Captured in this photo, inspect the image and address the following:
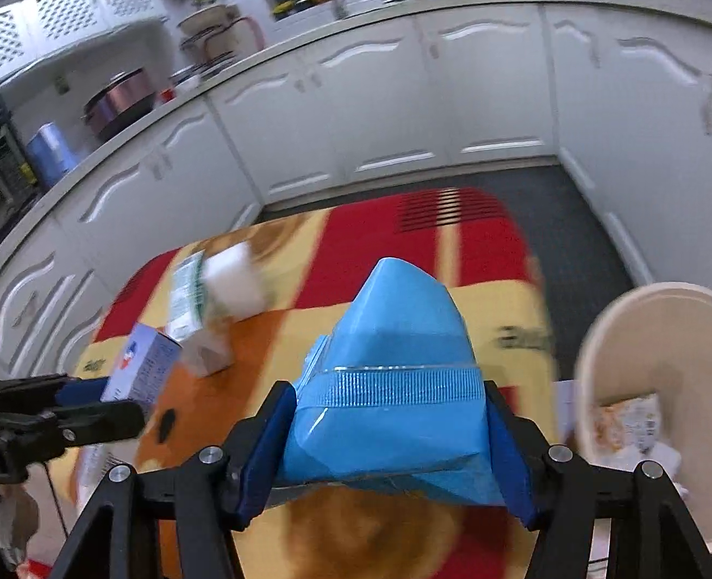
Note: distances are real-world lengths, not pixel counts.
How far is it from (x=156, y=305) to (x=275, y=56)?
3.808ft

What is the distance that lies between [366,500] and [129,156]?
1180mm

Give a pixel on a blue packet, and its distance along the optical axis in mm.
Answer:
(392, 352), 100 mm

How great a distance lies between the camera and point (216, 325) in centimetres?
26.6

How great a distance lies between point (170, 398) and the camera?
26.2 cm

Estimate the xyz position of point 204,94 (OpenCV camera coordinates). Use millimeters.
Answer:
(-687, -869, 1198)

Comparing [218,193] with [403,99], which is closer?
[403,99]

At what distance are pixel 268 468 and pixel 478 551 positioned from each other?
12.1 centimetres

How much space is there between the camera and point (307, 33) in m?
0.977

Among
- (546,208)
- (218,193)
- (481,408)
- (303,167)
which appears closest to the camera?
(481,408)

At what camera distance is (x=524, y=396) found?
6.63 inches

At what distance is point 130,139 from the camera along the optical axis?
33.91 inches

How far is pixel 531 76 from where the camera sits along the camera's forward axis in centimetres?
94.8

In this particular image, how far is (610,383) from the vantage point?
0.322 metres

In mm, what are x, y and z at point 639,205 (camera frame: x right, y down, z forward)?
(668, -211, 565)

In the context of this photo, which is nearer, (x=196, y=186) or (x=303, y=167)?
(x=196, y=186)

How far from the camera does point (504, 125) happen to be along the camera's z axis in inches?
44.54

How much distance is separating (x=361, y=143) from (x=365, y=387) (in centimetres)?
138.8
